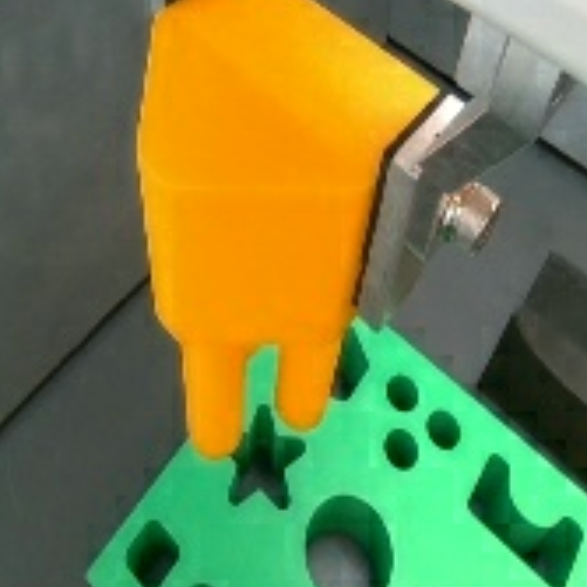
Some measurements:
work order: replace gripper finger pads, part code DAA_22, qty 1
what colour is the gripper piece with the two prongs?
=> it's orange.
So how far away from us is the spot at (325, 261) in this picture?
=> 0.126 metres.
From the camera's point of view, which is nearer: the spot at (237, 149) or the green shape-hole board located at (230, 553)?
=> The spot at (237, 149).
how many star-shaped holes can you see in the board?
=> there's one star-shaped hole.
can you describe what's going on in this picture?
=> an orange two-pronged gripper attached to a metal bracket is hovering over a green board with cut-outs of different shapes. the board sits on a dark grey surface, and the gripper's tips are right by a star-shaped hole.
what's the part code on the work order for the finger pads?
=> the part code is DAA_22.
